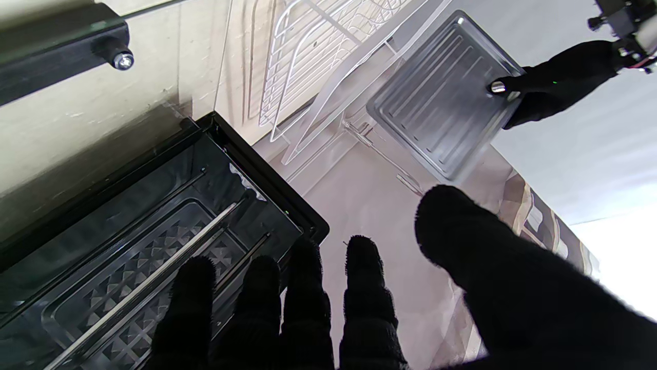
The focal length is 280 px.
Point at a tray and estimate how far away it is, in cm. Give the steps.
Pixel: (442, 97)
Opposite edges: (410, 57), (493, 136)
Apparent size = √((493 - 410)² + (136 - 57)²) = 115 px
Physical size ≈ 16.5 cm
Depth = focal length · physical size / apparent size = 280 · 16.5 / 115 = 40.2 cm
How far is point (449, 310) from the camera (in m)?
0.645
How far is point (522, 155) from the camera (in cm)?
95.4
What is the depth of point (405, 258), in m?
0.666
